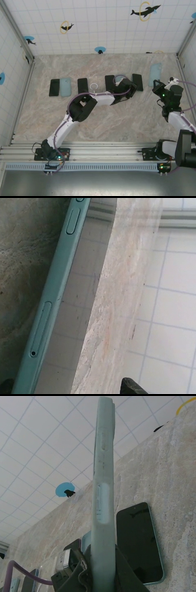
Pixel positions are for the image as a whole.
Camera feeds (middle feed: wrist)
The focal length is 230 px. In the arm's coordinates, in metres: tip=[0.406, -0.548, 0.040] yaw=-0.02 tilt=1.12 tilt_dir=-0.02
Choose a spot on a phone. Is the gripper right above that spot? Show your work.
Phone: at (49, 317)
Spot straight below the gripper: (17, 372)
Offset right in the picture ≈ 0.000 m
Offset up in the picture ≈ 0.033 m
Picture right, in the arm's axes = (cos(yaw), sin(yaw)) = (cos(-0.02), sin(-0.02)) = (1.000, -0.020)
Picture up, in the arm's axes = (-sin(yaw), cos(yaw)) = (0.020, 1.000)
Move = offset right × picture right + offset up × picture up = 0.000 × (1.000, -0.020) + 0.033 × (0.020, 1.000) = (0.001, 0.033) m
Target = tip + move = (0.406, -0.548) + (0.001, 0.033) = (0.407, -0.515) m
Length of the move = √(0.001² + 0.033²) = 0.033 m
Lined up (within 0.02 m)? 0.033 ≥ 0.02, so no
